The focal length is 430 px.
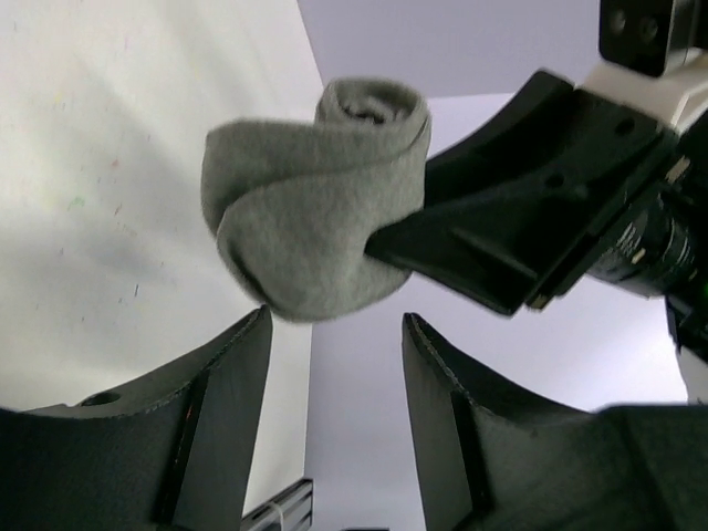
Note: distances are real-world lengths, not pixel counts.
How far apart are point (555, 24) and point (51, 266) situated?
0.777m

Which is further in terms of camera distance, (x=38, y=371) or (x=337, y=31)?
(x=337, y=31)

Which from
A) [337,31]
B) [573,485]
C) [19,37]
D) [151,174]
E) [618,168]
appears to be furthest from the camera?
[337,31]

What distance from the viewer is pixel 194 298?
1.138 feet

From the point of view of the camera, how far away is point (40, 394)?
0.203 m

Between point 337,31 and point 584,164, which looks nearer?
point 584,164

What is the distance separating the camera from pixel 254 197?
0.153m

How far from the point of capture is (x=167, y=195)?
311mm

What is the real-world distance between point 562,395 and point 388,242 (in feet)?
2.051

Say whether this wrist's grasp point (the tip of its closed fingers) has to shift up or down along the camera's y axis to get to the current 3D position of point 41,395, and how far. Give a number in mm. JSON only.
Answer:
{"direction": "down", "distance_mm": 43}

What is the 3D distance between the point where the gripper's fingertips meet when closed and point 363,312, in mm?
611

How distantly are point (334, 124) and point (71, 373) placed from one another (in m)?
0.188

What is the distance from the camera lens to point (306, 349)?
0.692 meters

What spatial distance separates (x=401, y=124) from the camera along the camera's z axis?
5.64 inches

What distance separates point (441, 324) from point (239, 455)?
647mm

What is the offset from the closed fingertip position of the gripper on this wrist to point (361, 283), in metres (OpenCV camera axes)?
(0.010, -0.011, 0.036)

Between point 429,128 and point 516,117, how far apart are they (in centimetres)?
7.7

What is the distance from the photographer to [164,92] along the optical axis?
12.11 inches

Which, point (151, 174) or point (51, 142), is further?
point (151, 174)

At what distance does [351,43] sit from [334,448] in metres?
0.678

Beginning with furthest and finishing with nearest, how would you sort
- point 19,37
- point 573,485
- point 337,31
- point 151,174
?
1. point 337,31
2. point 151,174
3. point 19,37
4. point 573,485

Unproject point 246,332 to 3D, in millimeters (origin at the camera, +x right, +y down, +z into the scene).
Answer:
(-29, 18, 119)

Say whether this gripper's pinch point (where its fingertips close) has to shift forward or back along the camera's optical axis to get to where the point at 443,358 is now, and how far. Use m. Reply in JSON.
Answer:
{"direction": "back", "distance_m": 0.049}

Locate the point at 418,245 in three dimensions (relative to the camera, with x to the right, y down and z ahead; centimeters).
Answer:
(2.8, -1.0, 18.2)

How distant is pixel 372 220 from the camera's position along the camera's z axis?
0.165m

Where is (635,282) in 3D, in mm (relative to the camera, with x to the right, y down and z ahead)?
(159, 8, 241)

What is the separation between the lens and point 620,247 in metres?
0.212
